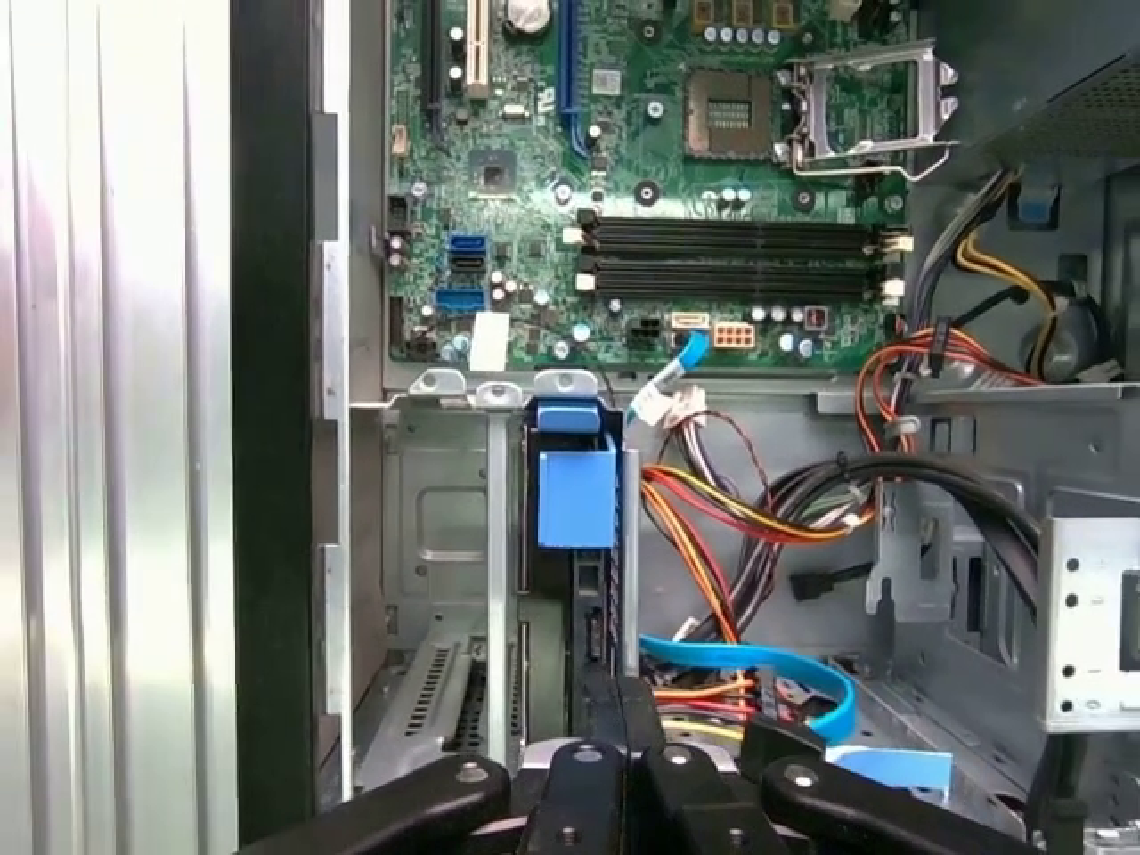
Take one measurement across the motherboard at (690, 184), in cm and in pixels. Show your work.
True span ≈ 24.4 cm
Endpoints: (387, 182), (908, 186)
Apparent span = sqrt((908 - 387)^2 + (186 - 182)^2) = 521 px
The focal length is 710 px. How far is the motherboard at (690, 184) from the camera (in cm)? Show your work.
Depth = focal length * true span / apparent span = 710 * 24.4 / 521 = 33.3 cm
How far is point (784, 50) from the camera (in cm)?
32.8
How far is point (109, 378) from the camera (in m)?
0.34
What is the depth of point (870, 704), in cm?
30.0
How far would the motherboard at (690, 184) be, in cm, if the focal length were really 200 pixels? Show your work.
Depth = focal length * true span / apparent span = 200 * 24.4 / 521 = 9.4 cm
